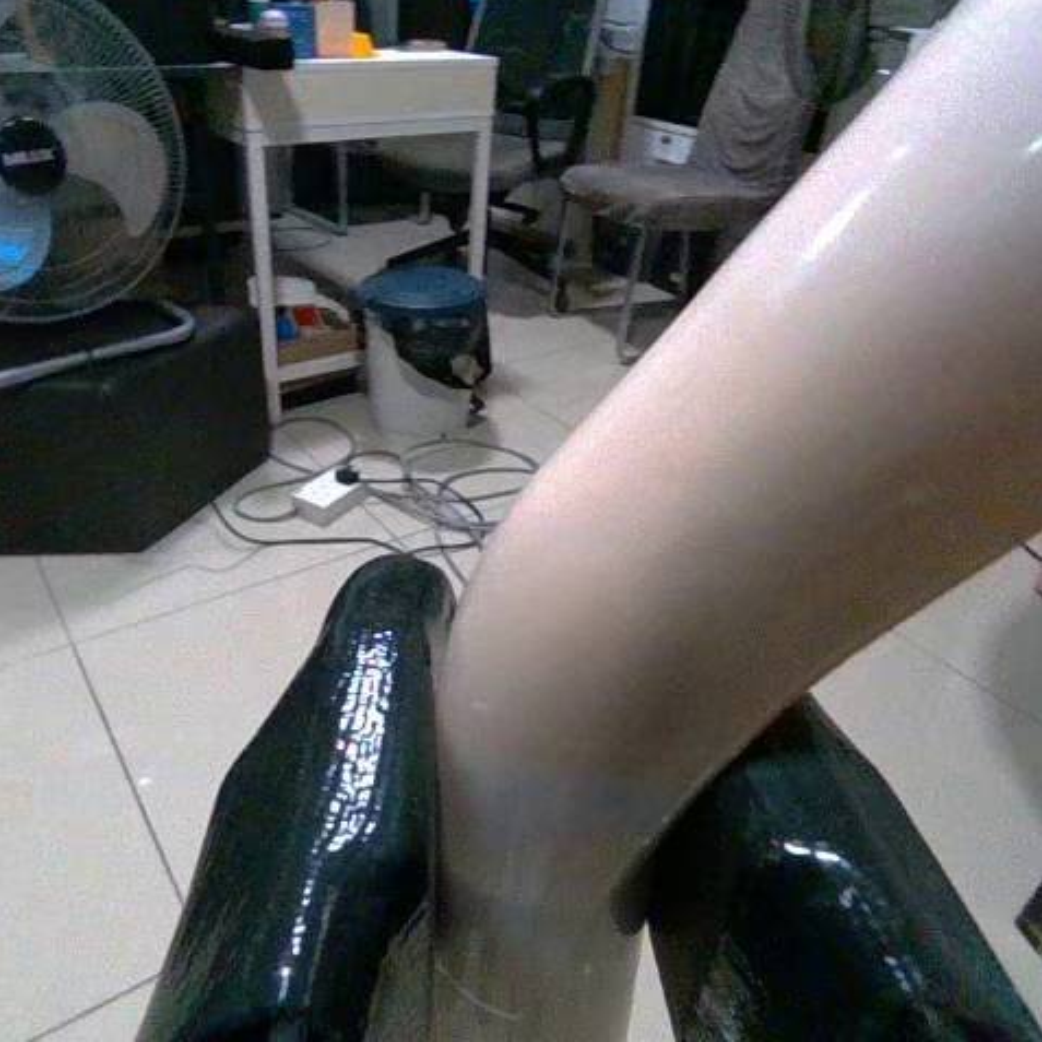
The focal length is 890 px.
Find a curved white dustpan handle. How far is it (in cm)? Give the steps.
Pixel: (678, 632)
Edge pixels: (632, 371), (902, 617)
Size in pixels = √((902 − 632)² + (617 − 371)²) = 365 px
Actual size ≈ 2.5 cm
Depth = focal length × actual size ÷ size in pixels = 890 × 2.5 ÷ 365 = 6.1 cm
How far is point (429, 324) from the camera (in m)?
1.500
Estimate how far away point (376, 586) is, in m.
0.074
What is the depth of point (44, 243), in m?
1.171
